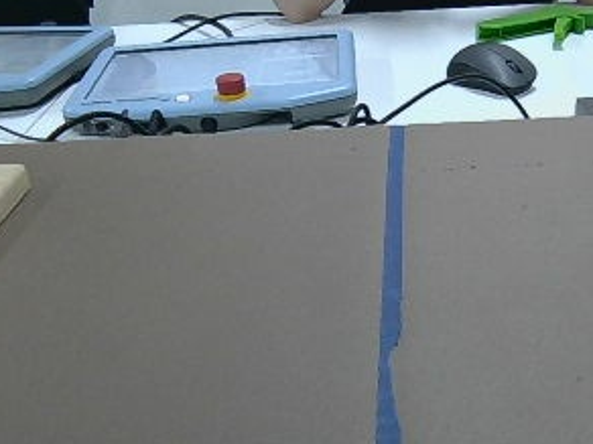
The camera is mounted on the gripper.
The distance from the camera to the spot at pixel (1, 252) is 54.5 cm.
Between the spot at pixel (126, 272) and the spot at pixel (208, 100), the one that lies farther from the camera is the spot at pixel (208, 100).
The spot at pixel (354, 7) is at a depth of 137.0 cm.
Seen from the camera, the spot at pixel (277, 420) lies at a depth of 38.5 cm.
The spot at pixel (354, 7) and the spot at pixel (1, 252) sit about 92.2 cm from each other.
